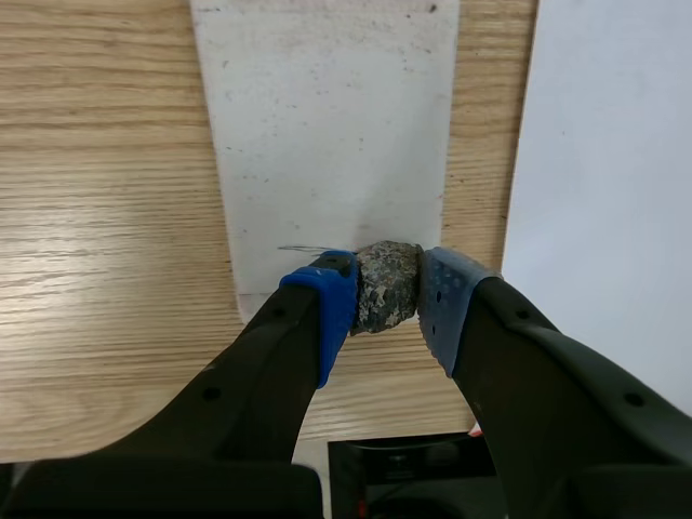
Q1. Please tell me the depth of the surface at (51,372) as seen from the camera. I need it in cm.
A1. 14.7 cm

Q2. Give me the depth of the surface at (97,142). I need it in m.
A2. 0.114 m

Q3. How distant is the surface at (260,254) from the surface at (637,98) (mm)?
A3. 115 mm

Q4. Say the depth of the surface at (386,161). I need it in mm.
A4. 110 mm

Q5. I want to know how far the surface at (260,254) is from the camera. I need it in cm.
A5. 11.8 cm

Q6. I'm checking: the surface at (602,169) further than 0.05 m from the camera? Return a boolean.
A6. true

